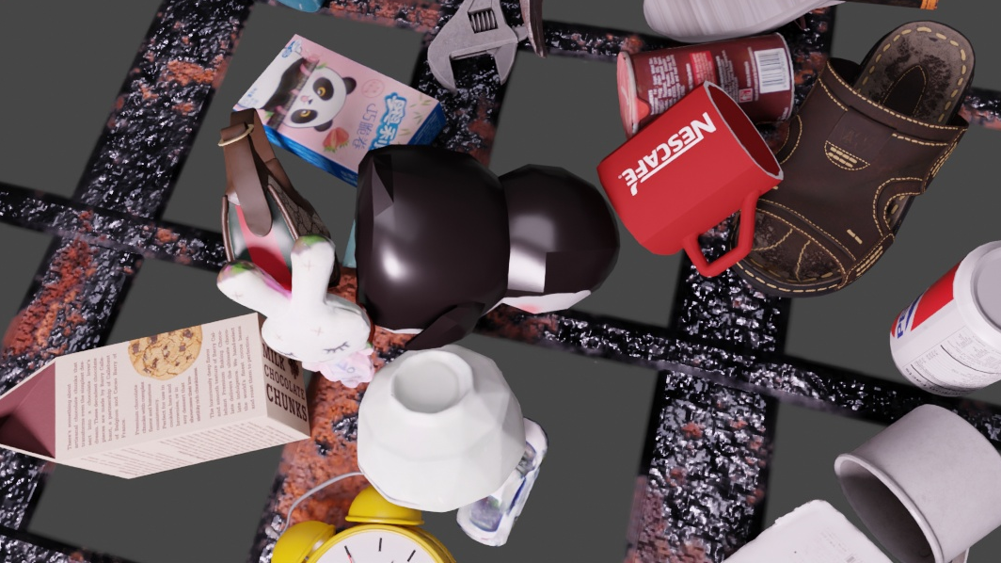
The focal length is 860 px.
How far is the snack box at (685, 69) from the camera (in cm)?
66.5
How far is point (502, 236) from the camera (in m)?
0.522
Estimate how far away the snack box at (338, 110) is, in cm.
70.1
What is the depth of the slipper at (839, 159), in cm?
63.0
